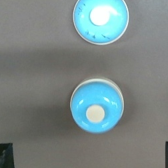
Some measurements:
Q1. For the blue bell at column 96, row 106, is its width over 1 inch?
A) No
B) Yes
A1. B) Yes

Q2. Tell me the distance from the camera to the blue bell at column 96, row 106.
A) 16 inches
B) 7 inches
C) 5 inches
D) 11 inches
A2. D) 11 inches

